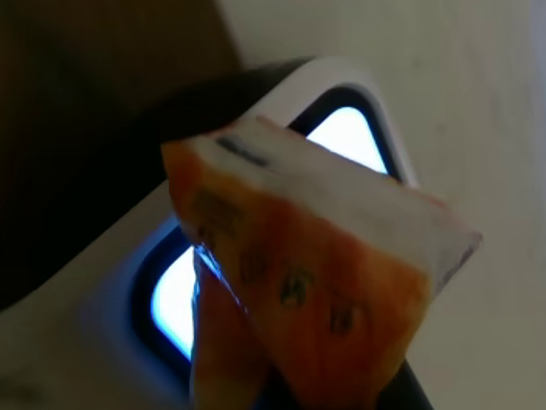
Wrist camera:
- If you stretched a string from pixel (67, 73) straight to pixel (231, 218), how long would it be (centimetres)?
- Estimated: 10.3cm.
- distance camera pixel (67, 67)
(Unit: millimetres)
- Looks like 156mm.
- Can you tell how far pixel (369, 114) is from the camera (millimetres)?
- 125mm from the camera.
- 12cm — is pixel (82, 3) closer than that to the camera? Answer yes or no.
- No
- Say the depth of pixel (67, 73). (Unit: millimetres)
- It's roughly 156mm from the lens.
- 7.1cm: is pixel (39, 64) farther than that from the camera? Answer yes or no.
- Yes
